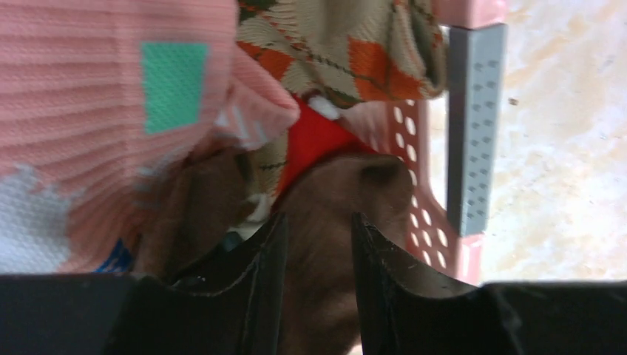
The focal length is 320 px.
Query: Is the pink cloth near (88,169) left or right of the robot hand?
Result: Left
